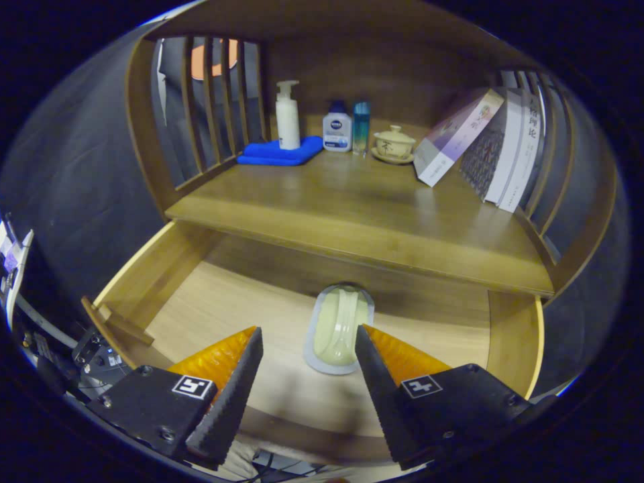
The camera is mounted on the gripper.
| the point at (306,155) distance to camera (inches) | 15 |
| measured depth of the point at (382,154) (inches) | 15 |
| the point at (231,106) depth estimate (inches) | 12 |
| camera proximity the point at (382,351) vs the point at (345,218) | point at (382,351) |
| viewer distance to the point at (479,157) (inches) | 11 |
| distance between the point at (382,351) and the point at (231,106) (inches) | 19 |
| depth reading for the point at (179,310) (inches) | 10 |
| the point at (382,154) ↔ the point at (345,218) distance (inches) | 9 |
